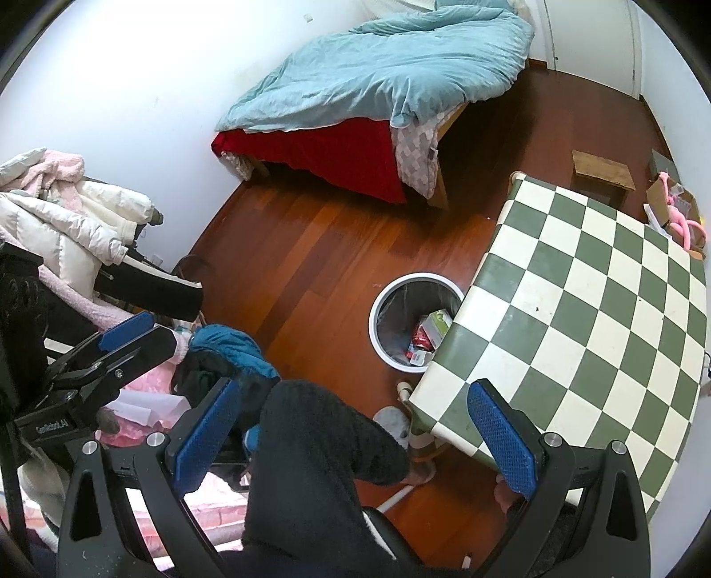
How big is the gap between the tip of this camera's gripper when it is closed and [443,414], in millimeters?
317

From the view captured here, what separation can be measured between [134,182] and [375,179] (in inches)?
58.30

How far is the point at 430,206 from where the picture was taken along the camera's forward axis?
3.569 ft

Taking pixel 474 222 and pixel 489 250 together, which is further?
pixel 474 222

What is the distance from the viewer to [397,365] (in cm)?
61.3

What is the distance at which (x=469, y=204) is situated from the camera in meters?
1.018

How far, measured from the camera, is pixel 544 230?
420 millimetres

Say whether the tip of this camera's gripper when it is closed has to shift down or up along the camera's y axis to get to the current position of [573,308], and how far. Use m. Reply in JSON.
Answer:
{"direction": "up", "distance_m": 0.026}

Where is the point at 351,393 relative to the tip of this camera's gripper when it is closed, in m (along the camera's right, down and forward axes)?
(-0.006, 0.277, 0.777)

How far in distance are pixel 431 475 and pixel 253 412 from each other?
56.0cm

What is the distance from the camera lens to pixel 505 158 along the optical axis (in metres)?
1.035

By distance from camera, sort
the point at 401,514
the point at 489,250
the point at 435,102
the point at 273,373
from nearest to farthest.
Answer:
the point at 489,250 → the point at 435,102 → the point at 401,514 → the point at 273,373

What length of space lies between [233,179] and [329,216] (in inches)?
39.28

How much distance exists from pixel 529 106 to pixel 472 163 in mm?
779

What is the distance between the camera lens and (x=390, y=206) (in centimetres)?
117.6

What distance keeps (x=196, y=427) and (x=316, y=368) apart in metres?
0.948

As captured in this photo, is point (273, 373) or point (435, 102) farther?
point (273, 373)

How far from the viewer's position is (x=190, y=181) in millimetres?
1491

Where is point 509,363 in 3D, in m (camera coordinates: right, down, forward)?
(0.241, 0.094, 0.369)

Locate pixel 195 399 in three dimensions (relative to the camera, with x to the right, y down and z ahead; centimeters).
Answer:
(-51.2, 31.6, 74.9)

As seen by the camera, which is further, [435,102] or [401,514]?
[401,514]

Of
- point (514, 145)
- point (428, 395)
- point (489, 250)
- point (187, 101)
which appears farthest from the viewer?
point (187, 101)

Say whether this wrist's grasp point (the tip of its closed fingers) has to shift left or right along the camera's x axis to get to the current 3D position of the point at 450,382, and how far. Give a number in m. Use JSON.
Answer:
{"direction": "right", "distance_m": 0.151}

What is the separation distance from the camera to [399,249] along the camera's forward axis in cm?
106.4

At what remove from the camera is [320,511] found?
0.306 m

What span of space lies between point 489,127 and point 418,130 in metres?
0.847

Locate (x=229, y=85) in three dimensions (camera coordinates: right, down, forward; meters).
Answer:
(-0.848, -1.492, 1.304)
